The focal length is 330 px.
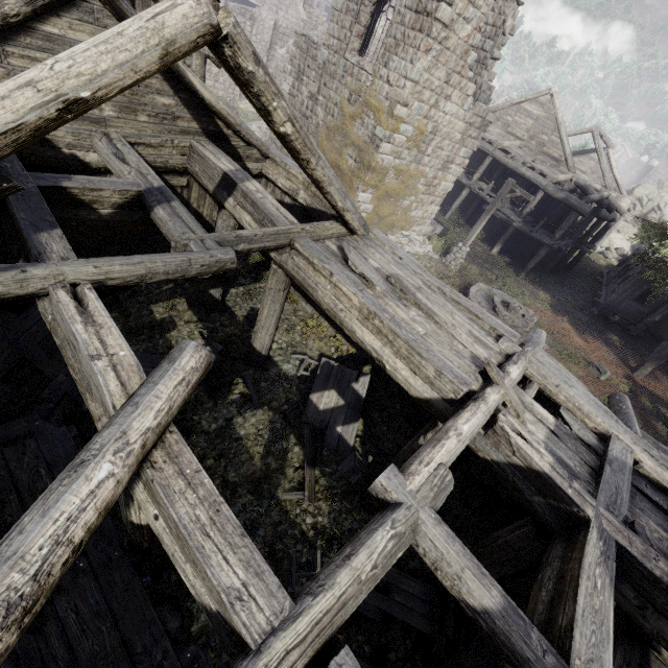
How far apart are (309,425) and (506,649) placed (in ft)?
19.4

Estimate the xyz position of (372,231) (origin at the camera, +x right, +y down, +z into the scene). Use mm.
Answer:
(954, -2576, 8367)

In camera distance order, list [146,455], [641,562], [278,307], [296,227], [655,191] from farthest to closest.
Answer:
[655,191]
[278,307]
[296,227]
[641,562]
[146,455]

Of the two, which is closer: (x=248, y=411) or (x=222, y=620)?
(x=222, y=620)

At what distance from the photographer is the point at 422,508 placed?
3.49 meters

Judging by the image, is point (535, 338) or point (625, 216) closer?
point (535, 338)

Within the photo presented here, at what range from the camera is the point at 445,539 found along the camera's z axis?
333 cm

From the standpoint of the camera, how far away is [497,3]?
1428cm

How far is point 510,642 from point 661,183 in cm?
7442

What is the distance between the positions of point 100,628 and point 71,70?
624 centimetres

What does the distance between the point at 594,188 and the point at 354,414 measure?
23.7 meters

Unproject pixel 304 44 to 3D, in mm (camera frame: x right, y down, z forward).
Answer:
(-1579, -15379, 17734)

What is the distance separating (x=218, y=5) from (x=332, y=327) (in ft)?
26.0

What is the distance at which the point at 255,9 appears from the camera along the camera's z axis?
2909cm

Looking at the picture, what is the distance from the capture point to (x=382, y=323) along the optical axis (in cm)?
577

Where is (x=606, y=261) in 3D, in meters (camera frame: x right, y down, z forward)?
(25.73, -6.84, 31.48)

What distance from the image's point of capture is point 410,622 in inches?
248

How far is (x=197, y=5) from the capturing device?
11.0 ft

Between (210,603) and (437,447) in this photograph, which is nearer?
(210,603)

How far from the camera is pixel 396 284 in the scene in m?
6.85

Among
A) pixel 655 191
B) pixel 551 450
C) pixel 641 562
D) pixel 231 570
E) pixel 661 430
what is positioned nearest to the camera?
pixel 231 570

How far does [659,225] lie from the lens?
1578cm

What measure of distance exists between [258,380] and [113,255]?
5461 millimetres
